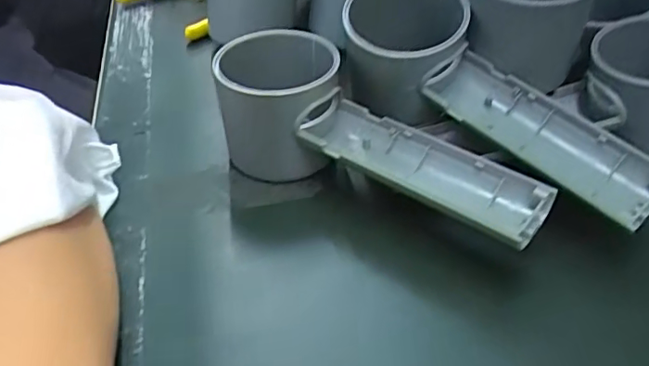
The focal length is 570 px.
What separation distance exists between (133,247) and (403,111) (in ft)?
0.444

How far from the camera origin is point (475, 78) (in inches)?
10.35

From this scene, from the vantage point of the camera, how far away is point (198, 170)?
0.279 meters

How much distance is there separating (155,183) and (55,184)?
0.240 ft

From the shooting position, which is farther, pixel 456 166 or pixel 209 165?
pixel 209 165

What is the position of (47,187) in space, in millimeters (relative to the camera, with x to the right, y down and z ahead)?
(-95, 1, 195)

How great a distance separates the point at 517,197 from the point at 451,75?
0.071m

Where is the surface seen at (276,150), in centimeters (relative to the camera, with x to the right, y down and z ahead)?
(-2.2, -1.5, 26.2)

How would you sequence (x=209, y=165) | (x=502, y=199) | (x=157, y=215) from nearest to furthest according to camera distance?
1. (x=502, y=199)
2. (x=157, y=215)
3. (x=209, y=165)

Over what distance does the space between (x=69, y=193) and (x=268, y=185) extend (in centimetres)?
9.1

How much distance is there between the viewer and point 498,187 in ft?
0.745

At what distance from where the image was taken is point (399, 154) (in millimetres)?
248

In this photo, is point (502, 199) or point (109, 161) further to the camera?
point (109, 161)

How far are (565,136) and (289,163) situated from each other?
12.3cm

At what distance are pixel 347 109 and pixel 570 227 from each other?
0.110m

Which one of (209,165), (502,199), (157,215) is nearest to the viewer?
(502,199)

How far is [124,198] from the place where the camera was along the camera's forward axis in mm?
265

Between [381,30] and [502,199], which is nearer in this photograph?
[502,199]

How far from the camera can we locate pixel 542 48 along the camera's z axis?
255mm

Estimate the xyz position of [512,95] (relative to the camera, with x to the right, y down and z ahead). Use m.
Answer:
(0.084, -0.039, 0.255)

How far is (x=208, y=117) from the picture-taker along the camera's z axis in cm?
31.3

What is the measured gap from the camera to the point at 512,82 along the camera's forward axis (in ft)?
0.843

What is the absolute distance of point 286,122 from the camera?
0.249m
